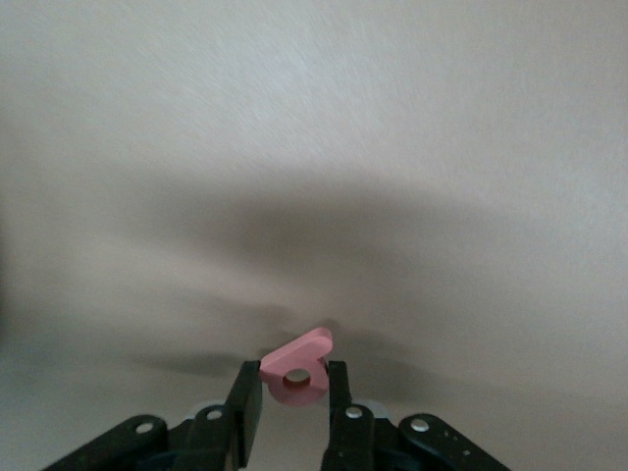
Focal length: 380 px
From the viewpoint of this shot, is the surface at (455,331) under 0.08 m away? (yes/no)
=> no
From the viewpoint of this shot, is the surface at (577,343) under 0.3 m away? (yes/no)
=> yes
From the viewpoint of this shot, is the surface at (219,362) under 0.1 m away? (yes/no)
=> no
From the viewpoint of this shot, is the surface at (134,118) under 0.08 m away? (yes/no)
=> no
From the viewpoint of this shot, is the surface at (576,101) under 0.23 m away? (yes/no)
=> yes
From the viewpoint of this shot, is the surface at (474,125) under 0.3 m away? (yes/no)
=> yes
